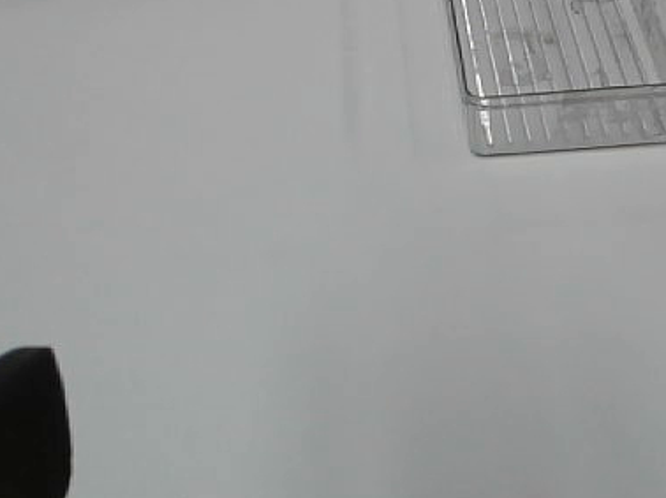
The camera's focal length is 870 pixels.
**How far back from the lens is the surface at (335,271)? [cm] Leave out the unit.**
43.4

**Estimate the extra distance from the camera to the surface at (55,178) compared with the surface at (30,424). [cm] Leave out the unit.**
37.3

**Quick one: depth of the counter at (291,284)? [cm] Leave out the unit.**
43.2

